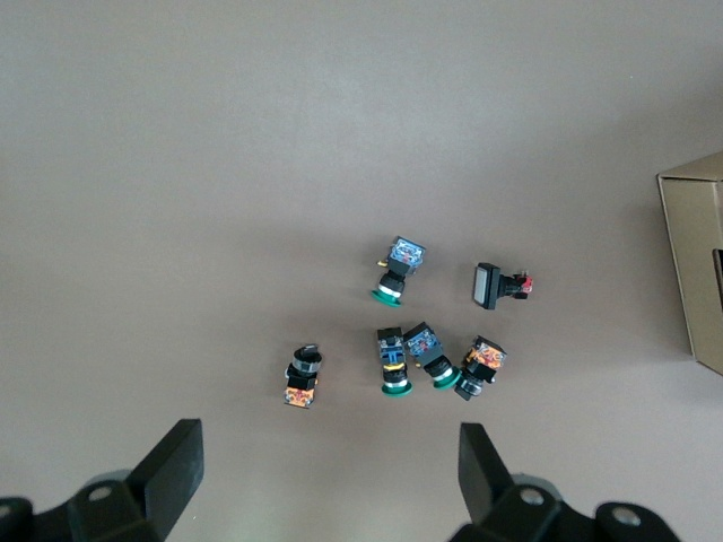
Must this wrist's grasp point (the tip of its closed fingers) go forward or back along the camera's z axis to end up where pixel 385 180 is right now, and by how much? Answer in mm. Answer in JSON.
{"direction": "forward", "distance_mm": 342}

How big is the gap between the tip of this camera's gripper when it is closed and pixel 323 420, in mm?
435

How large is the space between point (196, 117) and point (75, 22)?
0.159 m

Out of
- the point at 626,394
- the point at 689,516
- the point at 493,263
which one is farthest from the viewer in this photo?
the point at 689,516

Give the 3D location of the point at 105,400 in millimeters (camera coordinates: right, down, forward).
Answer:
(-341, 168, 571)

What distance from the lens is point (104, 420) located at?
578mm

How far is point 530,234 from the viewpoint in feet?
1.701

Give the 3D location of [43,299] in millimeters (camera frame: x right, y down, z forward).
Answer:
(-402, 34, 542)

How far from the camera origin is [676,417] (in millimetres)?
570

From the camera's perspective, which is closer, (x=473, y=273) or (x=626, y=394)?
(x=473, y=273)

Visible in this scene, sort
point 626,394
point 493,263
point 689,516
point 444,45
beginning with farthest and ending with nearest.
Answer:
point 689,516
point 626,394
point 493,263
point 444,45

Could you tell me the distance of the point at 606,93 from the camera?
483 millimetres

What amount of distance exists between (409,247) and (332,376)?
7.71 inches

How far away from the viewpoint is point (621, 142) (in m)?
0.494

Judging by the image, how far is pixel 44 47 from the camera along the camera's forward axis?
1.566ft

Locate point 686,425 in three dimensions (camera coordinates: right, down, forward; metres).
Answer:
(0.426, 0.202, 0.573)

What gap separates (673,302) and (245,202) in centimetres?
53.6

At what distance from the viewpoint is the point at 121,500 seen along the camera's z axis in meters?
0.107

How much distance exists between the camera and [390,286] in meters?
0.506

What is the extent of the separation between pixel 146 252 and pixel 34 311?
6.67 inches

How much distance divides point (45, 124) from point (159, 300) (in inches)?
9.32

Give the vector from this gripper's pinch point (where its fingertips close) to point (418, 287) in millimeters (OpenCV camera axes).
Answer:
(77, -42, 370)

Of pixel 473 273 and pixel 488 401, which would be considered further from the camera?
pixel 488 401

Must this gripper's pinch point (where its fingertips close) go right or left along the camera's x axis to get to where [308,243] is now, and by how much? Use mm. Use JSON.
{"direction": "left", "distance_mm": 55}

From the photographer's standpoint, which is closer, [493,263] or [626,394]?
[493,263]

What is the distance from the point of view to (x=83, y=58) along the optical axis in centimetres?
47.9

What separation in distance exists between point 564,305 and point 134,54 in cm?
57.7
